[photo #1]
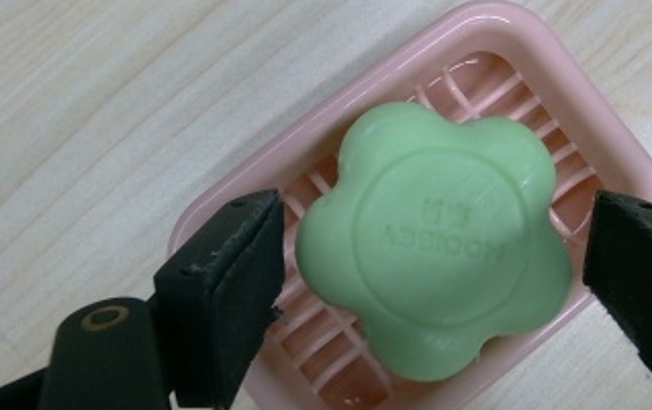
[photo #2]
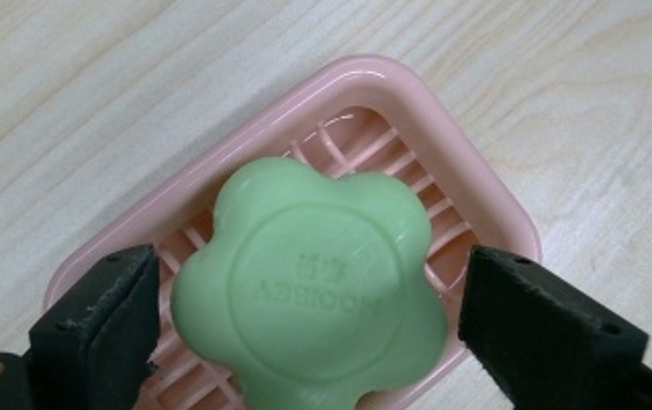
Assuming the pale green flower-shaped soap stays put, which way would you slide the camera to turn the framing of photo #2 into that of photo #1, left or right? left
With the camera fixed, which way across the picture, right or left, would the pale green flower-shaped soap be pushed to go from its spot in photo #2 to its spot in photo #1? right
